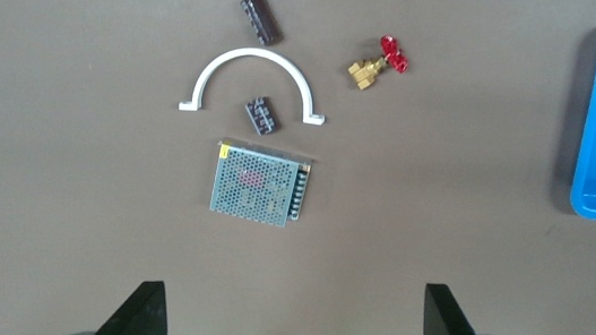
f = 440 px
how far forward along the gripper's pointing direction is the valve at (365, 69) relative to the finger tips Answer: about 42.4 cm
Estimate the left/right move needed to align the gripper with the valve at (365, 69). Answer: 6.6 cm to the right
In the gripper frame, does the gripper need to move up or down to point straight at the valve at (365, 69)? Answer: up
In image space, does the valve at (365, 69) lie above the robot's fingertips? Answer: yes
